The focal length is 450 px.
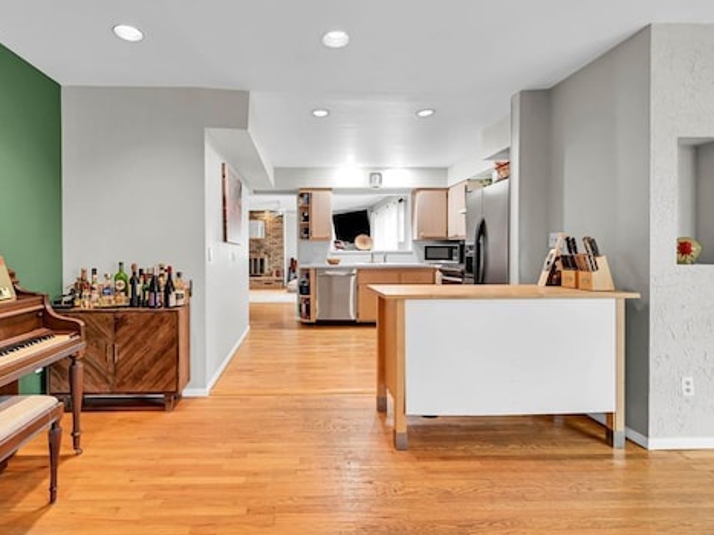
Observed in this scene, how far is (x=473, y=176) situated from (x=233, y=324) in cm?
354

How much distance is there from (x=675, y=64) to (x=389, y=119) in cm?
216

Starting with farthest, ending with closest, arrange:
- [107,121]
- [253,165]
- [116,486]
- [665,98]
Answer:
1. [253,165]
2. [107,121]
3. [665,98]
4. [116,486]

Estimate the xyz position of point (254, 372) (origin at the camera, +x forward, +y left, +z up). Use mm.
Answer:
(4021, 940, -946)

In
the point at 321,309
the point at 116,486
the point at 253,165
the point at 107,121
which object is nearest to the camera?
the point at 116,486

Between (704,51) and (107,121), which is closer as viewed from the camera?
(704,51)

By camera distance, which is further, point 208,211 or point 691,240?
point 208,211

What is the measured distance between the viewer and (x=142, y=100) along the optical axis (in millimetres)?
3133

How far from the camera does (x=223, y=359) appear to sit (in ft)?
13.5

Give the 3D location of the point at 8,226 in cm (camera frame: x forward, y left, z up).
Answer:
(255, 214, 25)

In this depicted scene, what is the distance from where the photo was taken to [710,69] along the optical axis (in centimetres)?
262

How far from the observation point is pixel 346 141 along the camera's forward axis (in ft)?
16.3

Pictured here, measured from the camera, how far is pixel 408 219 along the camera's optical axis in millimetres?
7347

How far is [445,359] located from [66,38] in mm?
2822

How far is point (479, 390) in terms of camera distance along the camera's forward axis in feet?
8.53

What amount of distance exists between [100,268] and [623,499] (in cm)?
339

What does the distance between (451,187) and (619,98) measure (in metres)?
3.78

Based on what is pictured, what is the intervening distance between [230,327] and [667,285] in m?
3.59

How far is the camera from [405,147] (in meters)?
5.33

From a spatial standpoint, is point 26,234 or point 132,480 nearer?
point 132,480

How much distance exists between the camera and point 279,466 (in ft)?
7.55

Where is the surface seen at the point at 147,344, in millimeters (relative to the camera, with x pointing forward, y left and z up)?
(2940, 1429, -524)

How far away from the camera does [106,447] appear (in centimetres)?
244
